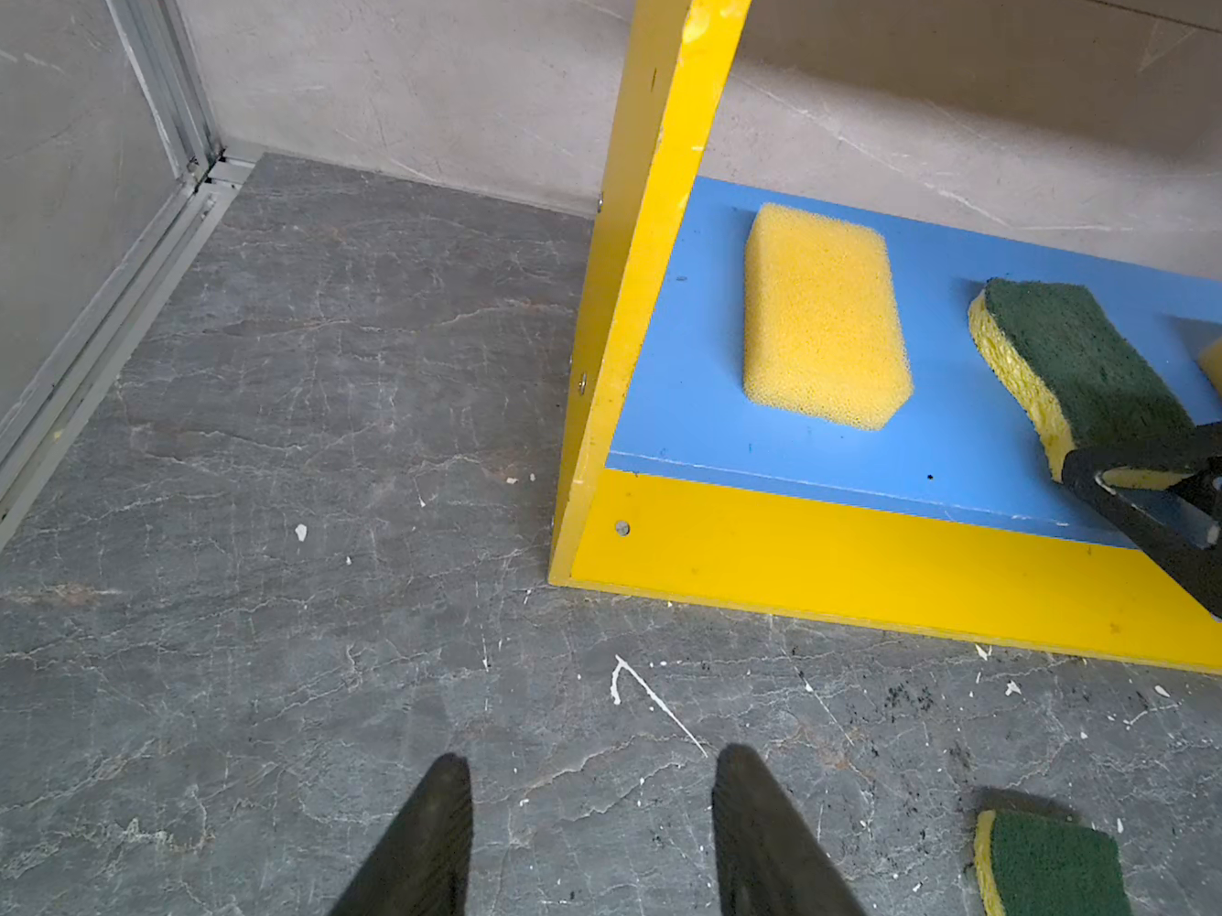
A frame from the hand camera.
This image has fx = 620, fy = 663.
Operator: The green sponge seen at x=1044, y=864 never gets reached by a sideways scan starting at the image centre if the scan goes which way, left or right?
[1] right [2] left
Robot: [2] left
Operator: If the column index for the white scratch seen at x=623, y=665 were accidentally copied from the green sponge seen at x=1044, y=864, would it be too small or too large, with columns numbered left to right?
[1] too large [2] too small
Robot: [1] too large
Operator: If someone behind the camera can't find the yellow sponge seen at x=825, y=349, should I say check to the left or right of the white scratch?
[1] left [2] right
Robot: [2] right
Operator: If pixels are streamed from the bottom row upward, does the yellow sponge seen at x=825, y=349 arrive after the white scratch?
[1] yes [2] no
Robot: [1] yes
